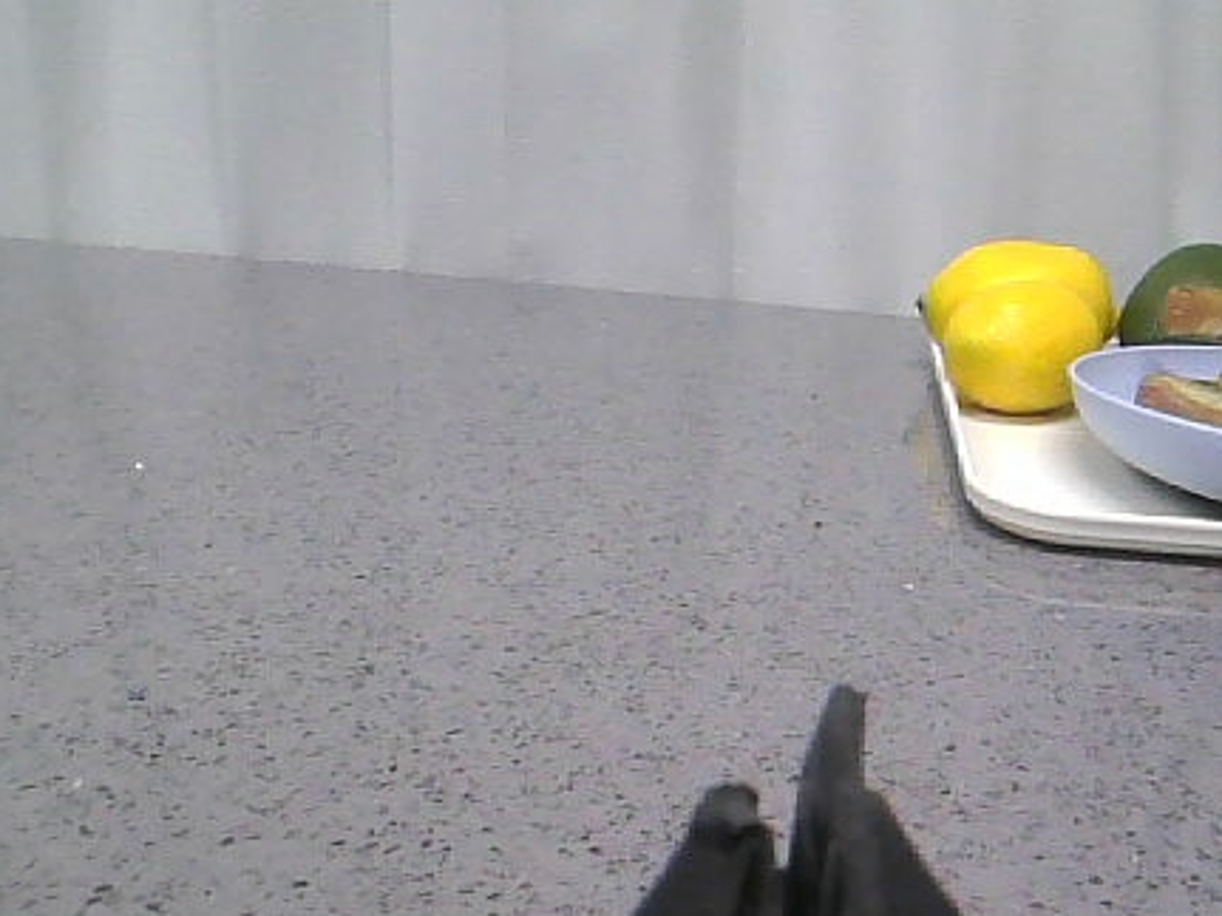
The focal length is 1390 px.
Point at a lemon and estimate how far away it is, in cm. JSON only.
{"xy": [1016, 336], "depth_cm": 56.8}
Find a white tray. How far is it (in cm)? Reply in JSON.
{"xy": [1041, 477], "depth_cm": 52.2}
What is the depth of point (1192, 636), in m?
0.399
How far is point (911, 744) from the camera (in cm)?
32.5
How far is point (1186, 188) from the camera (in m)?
0.764
